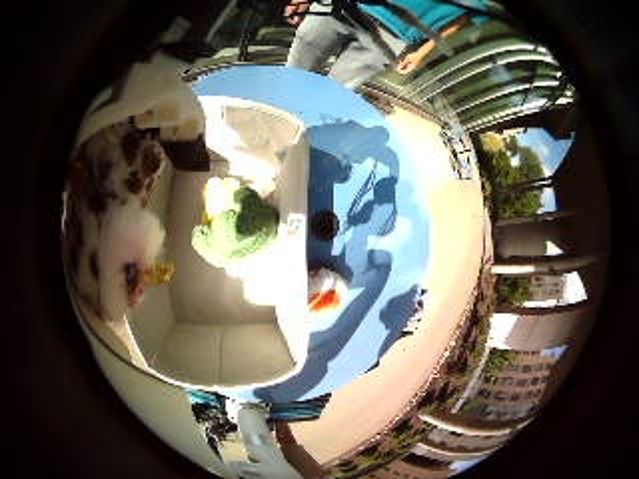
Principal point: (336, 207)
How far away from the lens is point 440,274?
2.309 m

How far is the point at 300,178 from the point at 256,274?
0.202 metres

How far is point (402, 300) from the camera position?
489 millimetres

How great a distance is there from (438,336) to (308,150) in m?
4.162

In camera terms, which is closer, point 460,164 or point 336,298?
point 336,298

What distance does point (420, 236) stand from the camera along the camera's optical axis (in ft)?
1.872

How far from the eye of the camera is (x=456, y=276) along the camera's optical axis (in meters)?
2.791

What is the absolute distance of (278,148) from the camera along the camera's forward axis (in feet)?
0.725

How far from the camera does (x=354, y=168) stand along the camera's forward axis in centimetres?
41.6

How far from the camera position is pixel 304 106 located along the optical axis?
35.0 cm

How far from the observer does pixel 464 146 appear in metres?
3.482

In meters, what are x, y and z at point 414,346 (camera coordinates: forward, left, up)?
(1.854, -1.343, -2.115)

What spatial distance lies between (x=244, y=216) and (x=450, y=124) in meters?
5.682

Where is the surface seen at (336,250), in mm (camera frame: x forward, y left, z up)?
(365, -4, -72)

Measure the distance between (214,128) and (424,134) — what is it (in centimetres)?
352.3

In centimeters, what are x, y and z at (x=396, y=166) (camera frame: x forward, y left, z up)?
(52.2, -23.1, 20.5)

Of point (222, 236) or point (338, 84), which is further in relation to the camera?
point (338, 84)

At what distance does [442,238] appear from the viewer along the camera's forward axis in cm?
239.5

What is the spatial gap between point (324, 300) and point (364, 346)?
297 millimetres

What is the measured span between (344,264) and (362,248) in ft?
0.230

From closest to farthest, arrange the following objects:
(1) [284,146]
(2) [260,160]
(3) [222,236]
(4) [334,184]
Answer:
(3) [222,236], (1) [284,146], (2) [260,160], (4) [334,184]

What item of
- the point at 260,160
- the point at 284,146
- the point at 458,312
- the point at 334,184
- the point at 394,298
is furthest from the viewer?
the point at 458,312

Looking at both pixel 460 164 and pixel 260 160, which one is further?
pixel 460 164
